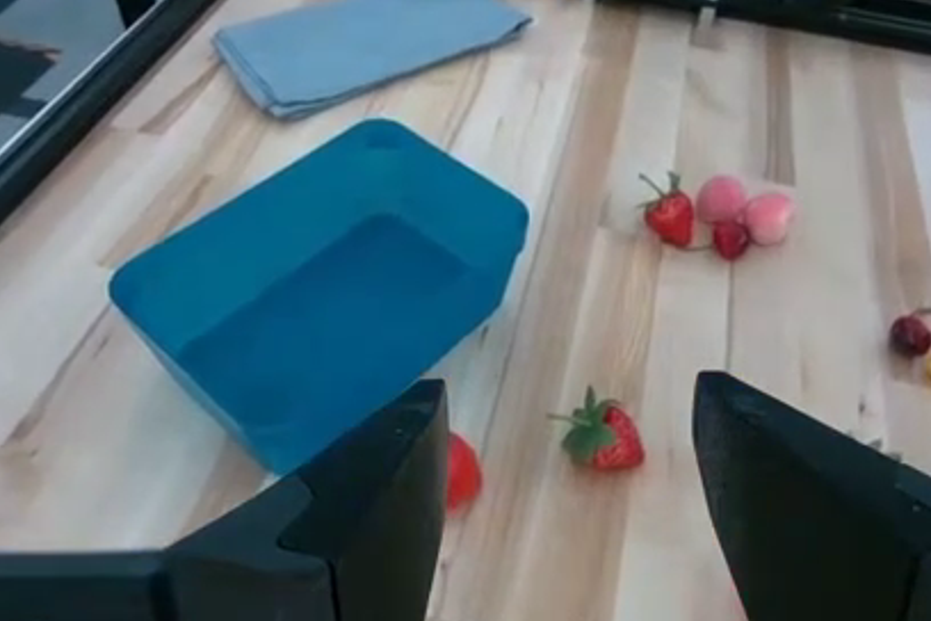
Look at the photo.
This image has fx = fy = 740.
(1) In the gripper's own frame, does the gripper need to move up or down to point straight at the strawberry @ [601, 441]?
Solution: down
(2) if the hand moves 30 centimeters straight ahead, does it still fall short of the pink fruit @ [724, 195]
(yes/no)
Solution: yes
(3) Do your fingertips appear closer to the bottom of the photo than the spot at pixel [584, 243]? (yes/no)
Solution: yes
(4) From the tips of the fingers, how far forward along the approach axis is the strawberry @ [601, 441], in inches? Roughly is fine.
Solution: about 8 inches
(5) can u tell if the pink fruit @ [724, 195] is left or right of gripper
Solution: right
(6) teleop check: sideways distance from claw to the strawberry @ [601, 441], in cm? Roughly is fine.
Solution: 4 centimeters right
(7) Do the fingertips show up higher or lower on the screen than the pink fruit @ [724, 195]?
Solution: lower
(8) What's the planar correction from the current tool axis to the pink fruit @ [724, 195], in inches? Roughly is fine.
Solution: 5 inches right and 2 inches down
